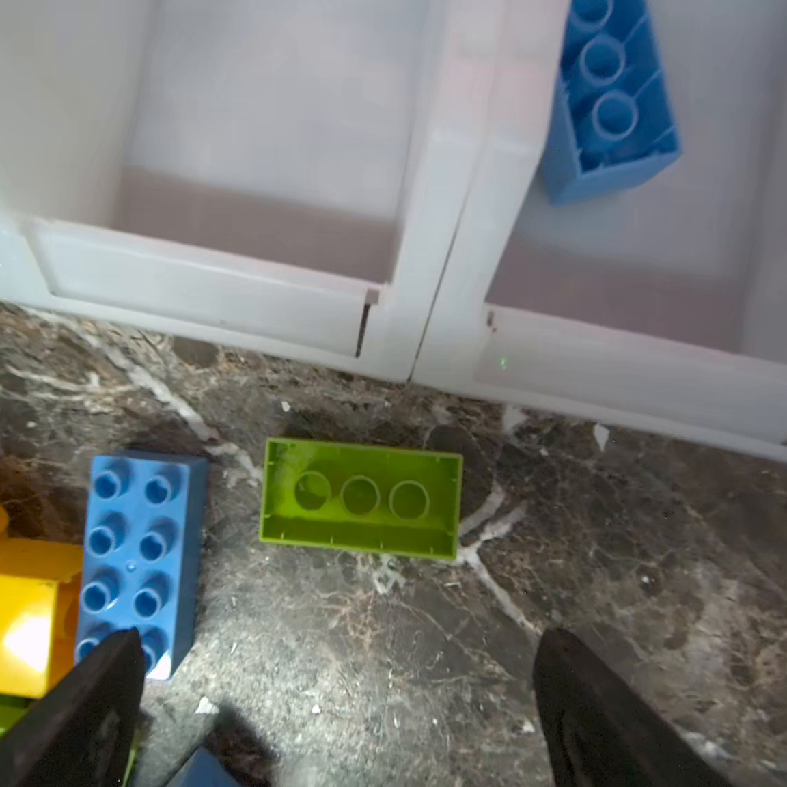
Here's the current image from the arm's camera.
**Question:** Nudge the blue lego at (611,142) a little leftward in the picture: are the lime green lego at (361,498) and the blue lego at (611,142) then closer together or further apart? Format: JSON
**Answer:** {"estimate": "closer together"}

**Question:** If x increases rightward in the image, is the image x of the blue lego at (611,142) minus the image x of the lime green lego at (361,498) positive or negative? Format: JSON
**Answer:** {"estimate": "positive"}

